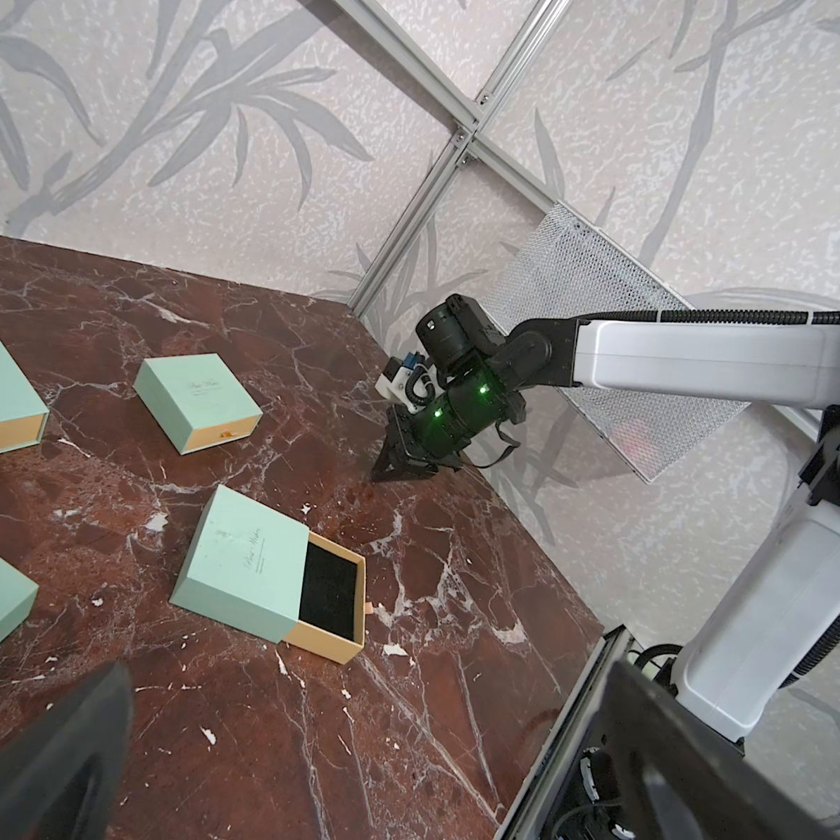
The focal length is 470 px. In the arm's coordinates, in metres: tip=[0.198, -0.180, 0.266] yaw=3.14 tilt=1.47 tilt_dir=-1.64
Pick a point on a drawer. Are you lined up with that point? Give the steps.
Drawer: at (330, 585)
Spot straight below the gripper: below the image
Error right in the image: about 0.118 m
Error up in the image: about 0.228 m
Image right, in the arm's axes = (cos(yaw), sin(yaw)) = (cos(3.14), sin(3.14)) = (-1.000, 0.002)
Image up, in the arm's axes = (-sin(yaw), cos(yaw)) = (-0.002, -1.000)
Move = error right * image right + error up * image up = 0.118 * (-1.000, 0.002) + 0.228 * (-0.002, -1.000) = (-0.118, -0.228) m
Target = tip + move = (0.198, -0.180) + (-0.118, -0.228) = (0.080, -0.408) m
Distance to move = sqrt((-0.118)^2 + (-0.228)^2) = 0.257 m
Lined up (within 0.02 m)? 0.257 >= 0.02, so no
